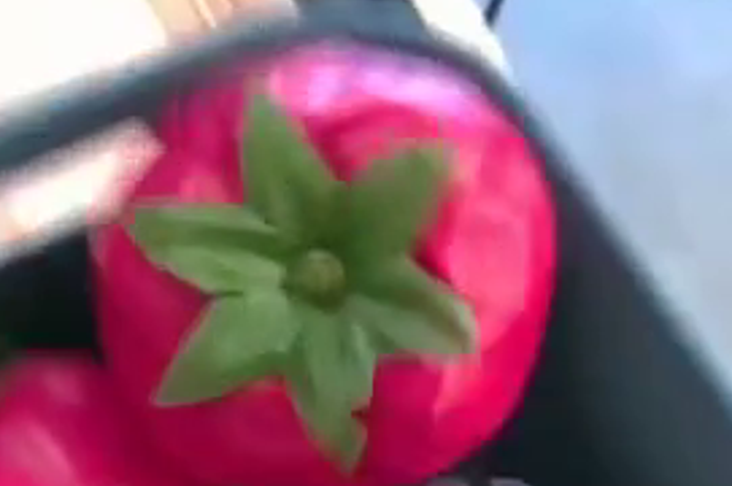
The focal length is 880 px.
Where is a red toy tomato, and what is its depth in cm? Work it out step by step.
Location: (325, 255)
Edges: (95, 272), (552, 272)
Size in pixels = 552 − 95 = 457 px
Real size ≈ 6.2 cm
Depth = focal length × real size / size in pixels = 880 × 6.2 / 457 = 11.9 cm
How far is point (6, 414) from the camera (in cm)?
12.8
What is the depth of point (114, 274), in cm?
11.8
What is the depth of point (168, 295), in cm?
11.4
